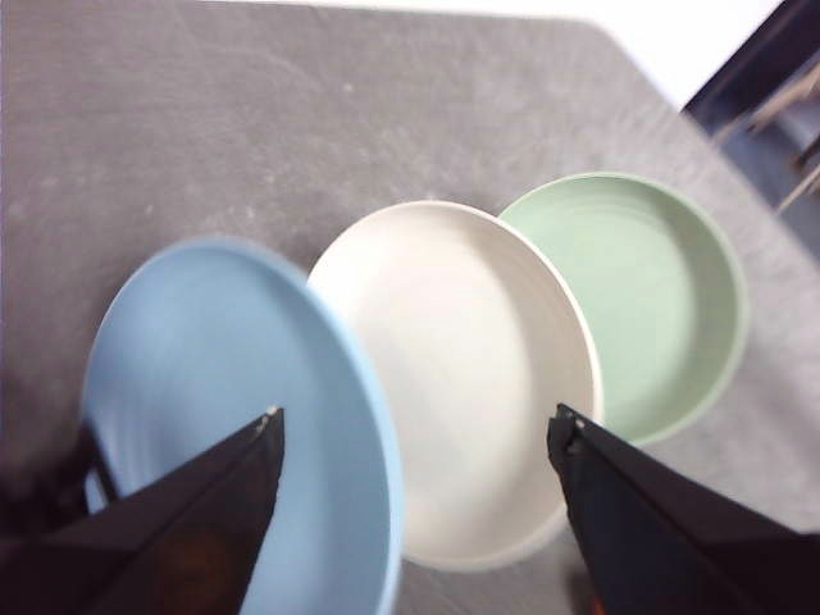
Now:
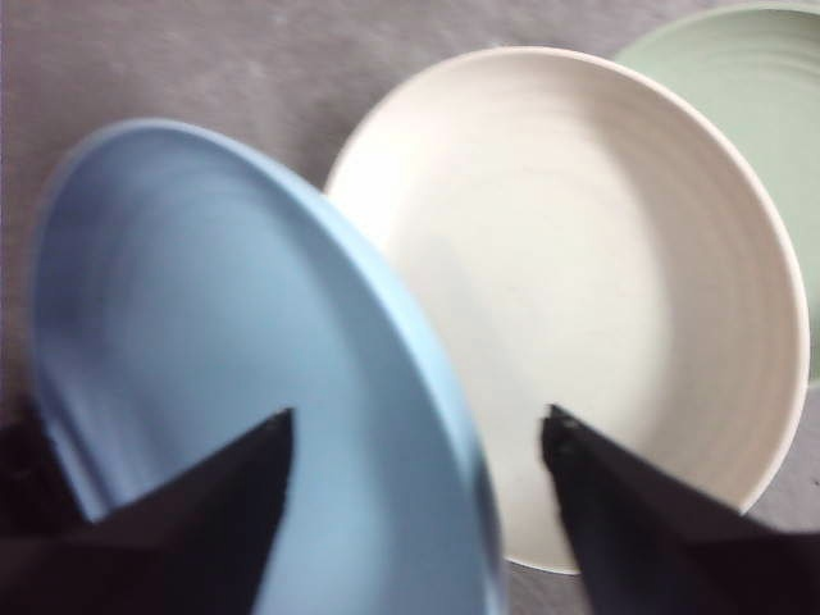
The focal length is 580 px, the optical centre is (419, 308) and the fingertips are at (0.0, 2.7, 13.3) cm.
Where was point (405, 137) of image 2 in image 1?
[357, 256]
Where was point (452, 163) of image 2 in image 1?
[390, 273]
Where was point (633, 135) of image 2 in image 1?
[502, 258]
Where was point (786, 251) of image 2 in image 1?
[588, 342]
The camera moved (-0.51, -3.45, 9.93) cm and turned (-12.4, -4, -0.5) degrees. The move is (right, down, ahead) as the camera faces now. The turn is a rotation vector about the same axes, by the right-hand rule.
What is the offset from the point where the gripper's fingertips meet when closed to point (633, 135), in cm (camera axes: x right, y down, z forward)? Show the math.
Match in image 1: (502, 258)
Lens distortion: small
Without the rotation = (502, 258) rotated by (12.4, 4, 0.5) degrees = (550, 126)
Parallax in x = 550 - 633 = -83 px
Pixels from centre = 550 - 419 = 131 px
Depth = (focal length × move right - pixels from centre × move ahead) / parallax = (580 × (-0.51) - 131 × 9.93) / (-83) = (-295.8 - 1300.83) / (-83) = -1596.63 / (-83) = 19.2 cm
Right of the camera = (x - centre x) × depth / focal length = (633 - 419) × 19.2 / 580 = 7.1 cm
Down from the camera = (y - centre y) × depth / focal length = (135 - 308) × 19.2 / 580 = -5.7 cm
From the fingertips = (right, down, depth) - fingertips = (7.1, -5.7, 19.2) - (0.0, 2.7, 13.3) = (7.1, -8.4, 5.9) cm
Between the fingers? no
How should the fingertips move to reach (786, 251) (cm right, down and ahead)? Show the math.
Match in image 1: (588, 342)
Lens distortion: small
Without the rotation = (588, 342) rotated by (12.4, 4, 0.5) degrees = (635, 217)
Parallax in x = 635 - 786 = -151 px
Pixels from centre = 635 - 419 = 216 px
Depth = (focal length × move right - pixels from centre × move ahead) / parallax = (580 × (-0.51) - 216 × 9.93) / (-151) = (-295.8 - 2144.88) / (-151) = -2440.68 / (-151) = 16.2 cm
Right of the camera ≈ 10.1 cm
Down from the camera ≈ -1.6 cm
From the fingertips = (right, down, depth) - fingertips = (10.1, -1.6, 16.2) - (0.0, 2.7, 13.3) = (10.1, -4.3, 2.9) cm
Between the fingers? no
